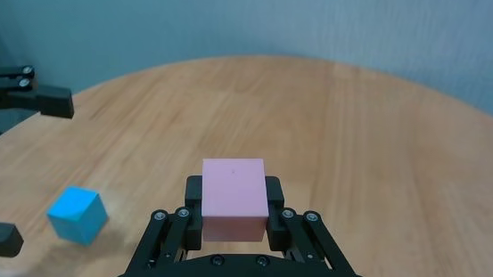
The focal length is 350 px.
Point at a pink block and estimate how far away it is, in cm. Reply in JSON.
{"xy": [234, 191], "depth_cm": 15.0}
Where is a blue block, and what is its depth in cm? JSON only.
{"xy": [78, 215], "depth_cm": 26.7}
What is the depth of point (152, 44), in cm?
69.7
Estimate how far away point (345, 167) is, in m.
0.321
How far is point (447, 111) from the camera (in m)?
0.373
